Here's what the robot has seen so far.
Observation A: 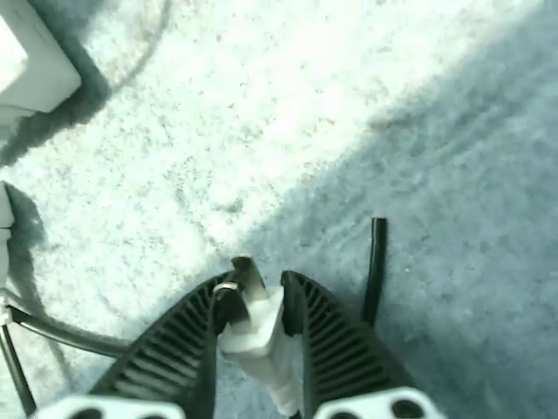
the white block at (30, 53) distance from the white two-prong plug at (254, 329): 4.7 inches
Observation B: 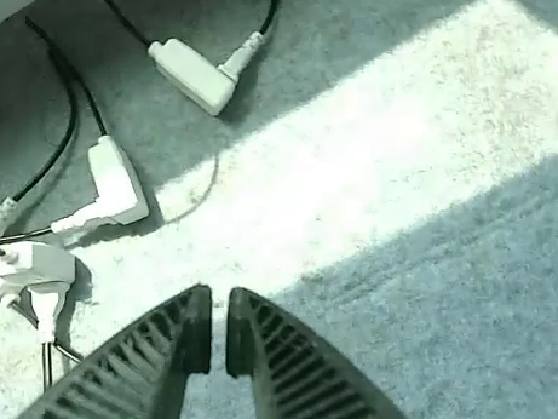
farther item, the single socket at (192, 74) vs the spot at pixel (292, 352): The single socket at (192, 74)
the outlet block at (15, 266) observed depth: 12.7 inches
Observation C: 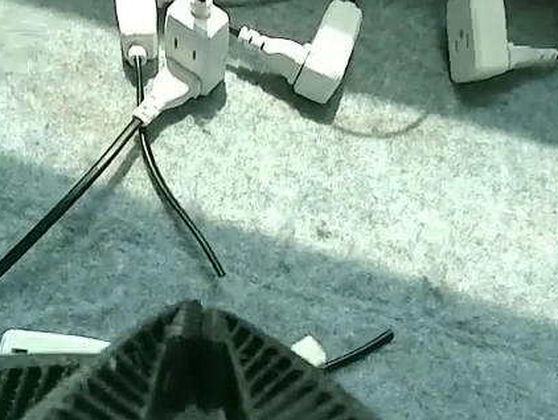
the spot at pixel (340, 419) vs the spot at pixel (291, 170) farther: The spot at pixel (291, 170)
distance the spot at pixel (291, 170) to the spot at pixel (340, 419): 6.6 inches
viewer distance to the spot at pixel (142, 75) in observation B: 14.9 inches
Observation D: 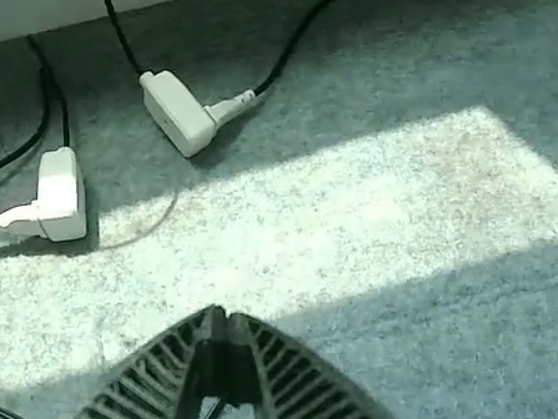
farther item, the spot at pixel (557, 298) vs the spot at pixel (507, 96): The spot at pixel (507, 96)
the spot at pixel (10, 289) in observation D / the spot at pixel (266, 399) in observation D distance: 10.6 inches
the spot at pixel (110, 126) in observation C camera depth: 9.9 inches
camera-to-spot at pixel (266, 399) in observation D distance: 3.6 inches
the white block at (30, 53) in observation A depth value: 5.2 inches
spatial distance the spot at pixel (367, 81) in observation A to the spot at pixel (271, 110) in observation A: 1.4 inches
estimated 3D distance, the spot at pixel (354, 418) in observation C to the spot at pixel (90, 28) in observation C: 9.1 inches
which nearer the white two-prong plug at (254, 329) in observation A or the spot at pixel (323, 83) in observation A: The white two-prong plug at (254, 329) in observation A
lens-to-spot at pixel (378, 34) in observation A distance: 5.1 inches
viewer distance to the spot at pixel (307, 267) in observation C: 9.4 inches
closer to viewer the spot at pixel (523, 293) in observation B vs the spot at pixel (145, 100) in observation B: The spot at pixel (523, 293) in observation B
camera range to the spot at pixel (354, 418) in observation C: 3.6 inches
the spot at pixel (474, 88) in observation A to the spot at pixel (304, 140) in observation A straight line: 2.2 inches
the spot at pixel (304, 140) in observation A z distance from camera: 5.5 inches
